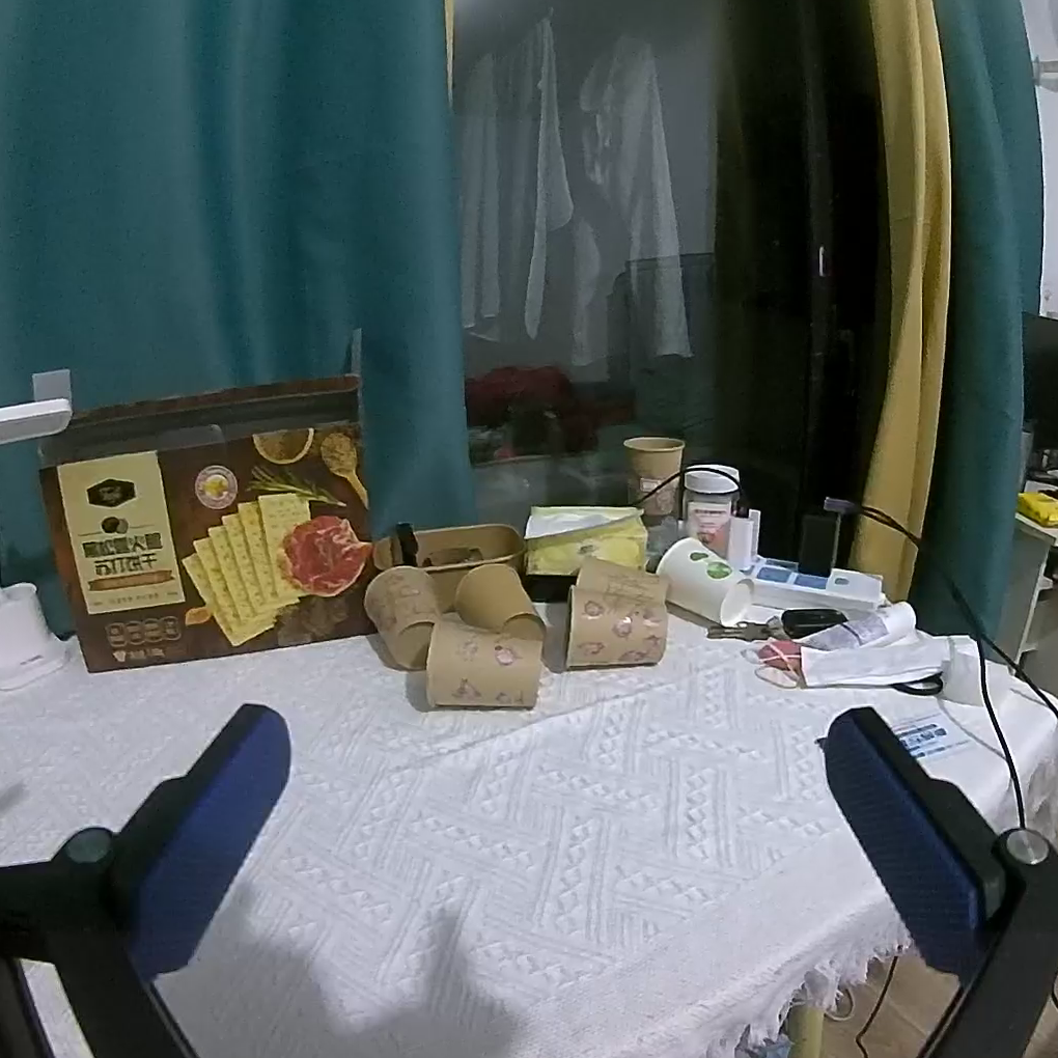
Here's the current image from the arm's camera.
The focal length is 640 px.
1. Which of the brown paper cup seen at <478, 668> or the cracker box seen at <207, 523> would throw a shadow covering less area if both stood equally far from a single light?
the brown paper cup
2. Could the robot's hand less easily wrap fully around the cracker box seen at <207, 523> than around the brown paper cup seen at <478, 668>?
yes
